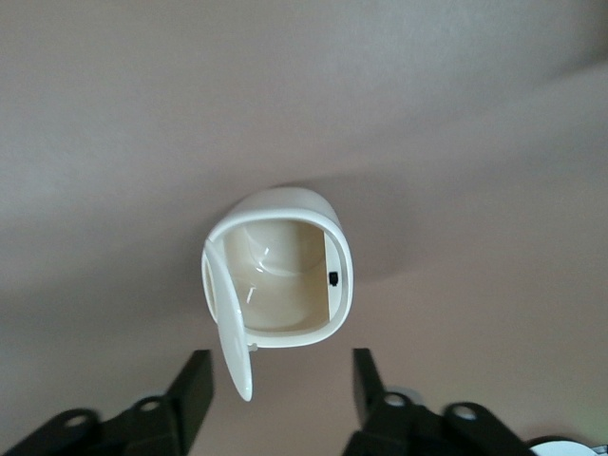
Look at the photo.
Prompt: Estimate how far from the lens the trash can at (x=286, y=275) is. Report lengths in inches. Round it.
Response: 18

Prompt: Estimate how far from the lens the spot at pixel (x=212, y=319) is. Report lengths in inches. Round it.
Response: 19

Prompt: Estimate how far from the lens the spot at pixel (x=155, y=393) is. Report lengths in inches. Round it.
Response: 21

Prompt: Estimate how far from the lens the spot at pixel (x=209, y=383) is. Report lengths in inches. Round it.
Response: 6

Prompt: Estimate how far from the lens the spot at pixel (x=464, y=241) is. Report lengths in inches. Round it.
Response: 18

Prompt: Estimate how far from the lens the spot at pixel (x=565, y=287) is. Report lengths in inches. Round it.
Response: 18

